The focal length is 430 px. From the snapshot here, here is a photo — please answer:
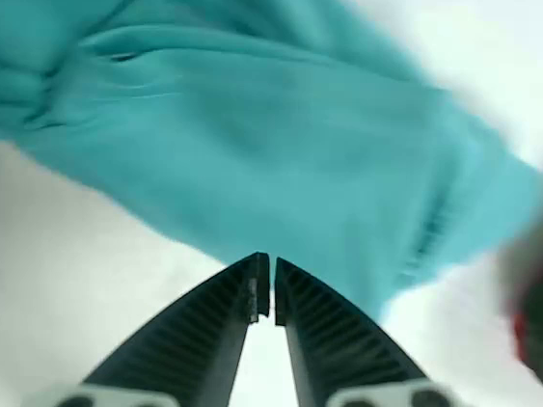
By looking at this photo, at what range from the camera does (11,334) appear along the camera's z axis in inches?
8.77

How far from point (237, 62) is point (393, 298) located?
122 mm

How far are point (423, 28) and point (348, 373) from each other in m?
0.123

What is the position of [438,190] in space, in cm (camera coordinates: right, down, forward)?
(6.7, -0.5, 17.3)

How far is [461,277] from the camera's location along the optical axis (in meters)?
0.189

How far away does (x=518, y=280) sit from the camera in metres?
0.188

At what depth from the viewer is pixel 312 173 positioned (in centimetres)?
17.4

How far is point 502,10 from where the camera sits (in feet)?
0.486

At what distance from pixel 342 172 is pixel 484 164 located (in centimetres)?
5.5

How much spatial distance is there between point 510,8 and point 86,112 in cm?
15.8

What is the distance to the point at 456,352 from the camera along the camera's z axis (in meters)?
0.205

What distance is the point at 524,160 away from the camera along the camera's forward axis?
167mm

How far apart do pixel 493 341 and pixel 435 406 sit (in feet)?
0.499

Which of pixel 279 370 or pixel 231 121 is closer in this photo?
pixel 231 121

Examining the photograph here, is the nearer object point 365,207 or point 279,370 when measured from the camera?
point 365,207

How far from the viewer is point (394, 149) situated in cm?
16.9

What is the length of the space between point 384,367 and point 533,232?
0.129 meters

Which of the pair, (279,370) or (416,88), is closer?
(416,88)

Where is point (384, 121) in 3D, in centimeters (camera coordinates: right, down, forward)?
(4.3, -3.2, 16.5)

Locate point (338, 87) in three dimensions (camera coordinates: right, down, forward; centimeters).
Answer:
(2.5, -4.3, 16.2)

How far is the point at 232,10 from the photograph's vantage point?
0.155 m
